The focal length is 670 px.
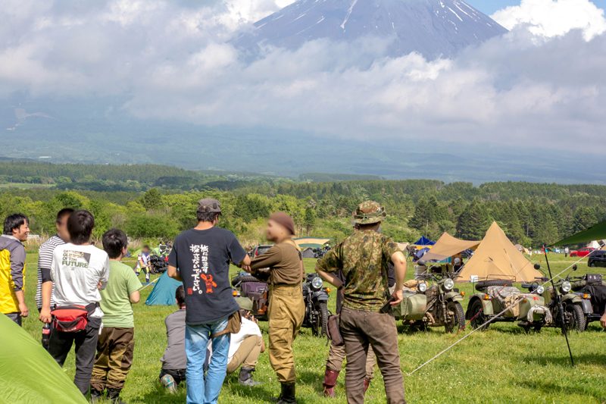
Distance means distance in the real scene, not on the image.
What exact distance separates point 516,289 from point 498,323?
1.23 meters

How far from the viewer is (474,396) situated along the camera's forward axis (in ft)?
23.0

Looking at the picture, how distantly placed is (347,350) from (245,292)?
651 cm

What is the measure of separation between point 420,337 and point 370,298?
21.6 feet

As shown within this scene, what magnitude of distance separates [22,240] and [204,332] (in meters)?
2.48

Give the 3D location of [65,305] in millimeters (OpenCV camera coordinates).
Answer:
(-1991, 870, 5594)

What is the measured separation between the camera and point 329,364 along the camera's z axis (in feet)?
22.9

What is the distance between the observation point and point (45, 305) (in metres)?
5.67

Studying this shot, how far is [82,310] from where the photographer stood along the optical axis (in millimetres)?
5551

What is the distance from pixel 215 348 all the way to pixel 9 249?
2.51 metres

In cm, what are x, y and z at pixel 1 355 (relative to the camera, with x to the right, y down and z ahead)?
(-202, 102, 447)

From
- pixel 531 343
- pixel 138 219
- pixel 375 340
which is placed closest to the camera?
pixel 375 340

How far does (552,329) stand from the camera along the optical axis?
1326 cm

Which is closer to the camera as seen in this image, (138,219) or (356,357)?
(356,357)

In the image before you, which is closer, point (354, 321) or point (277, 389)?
point (354, 321)

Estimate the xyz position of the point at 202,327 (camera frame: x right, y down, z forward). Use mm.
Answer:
(-863, 1081, 5738)

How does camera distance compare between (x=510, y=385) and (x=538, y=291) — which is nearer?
(x=510, y=385)

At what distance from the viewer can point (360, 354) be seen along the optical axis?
5547 millimetres

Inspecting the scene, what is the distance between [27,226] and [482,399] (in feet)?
16.6

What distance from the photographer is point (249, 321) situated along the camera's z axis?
24.3 feet

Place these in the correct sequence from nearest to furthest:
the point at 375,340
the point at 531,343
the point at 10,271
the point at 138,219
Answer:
the point at 375,340 → the point at 10,271 → the point at 531,343 → the point at 138,219

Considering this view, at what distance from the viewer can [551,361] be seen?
30.0ft

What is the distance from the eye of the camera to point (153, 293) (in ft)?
63.0
